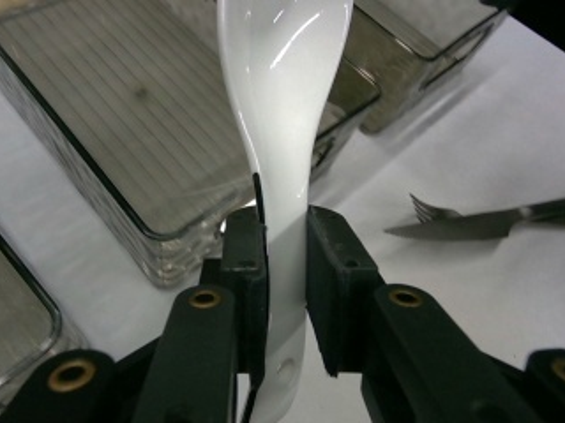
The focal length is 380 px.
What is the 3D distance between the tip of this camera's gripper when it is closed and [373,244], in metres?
0.16

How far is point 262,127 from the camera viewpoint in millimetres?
85

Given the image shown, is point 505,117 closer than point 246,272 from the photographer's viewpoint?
No

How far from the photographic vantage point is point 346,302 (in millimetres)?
74

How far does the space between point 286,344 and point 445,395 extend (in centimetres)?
4.6

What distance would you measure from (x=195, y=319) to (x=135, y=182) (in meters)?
0.19

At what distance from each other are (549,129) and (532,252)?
141 mm

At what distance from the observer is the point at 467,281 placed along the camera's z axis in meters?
0.27

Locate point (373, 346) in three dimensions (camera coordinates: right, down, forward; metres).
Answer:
(0.016, 0.025, 0.072)

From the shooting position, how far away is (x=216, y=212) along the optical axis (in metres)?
0.16

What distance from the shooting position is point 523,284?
27.7 cm

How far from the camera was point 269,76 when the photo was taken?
86 mm

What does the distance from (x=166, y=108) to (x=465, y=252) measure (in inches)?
9.20

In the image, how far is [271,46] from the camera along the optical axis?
86 millimetres

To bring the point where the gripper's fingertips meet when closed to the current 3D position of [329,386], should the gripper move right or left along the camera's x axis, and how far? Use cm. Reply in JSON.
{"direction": "right", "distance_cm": 2.5}

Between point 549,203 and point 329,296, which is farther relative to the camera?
point 549,203

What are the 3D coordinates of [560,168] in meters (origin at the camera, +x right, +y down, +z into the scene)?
(0.235, -0.037, 0.344)

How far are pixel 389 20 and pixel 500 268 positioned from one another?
0.840 feet

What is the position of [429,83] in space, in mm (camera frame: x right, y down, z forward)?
(112, -98, 302)

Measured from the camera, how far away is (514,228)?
0.980 feet

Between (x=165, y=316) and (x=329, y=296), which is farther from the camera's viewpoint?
(x=165, y=316)

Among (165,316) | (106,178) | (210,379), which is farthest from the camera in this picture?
(165,316)

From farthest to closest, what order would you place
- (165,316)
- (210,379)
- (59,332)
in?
(165,316) → (59,332) → (210,379)

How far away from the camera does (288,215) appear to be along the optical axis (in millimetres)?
87

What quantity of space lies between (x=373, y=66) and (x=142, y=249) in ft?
0.64

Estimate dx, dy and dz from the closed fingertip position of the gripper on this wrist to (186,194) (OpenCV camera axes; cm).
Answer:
(-6.2, -1.8, 12.7)

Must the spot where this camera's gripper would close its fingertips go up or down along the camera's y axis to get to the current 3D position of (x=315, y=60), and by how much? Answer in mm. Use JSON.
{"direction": "up", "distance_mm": 43}
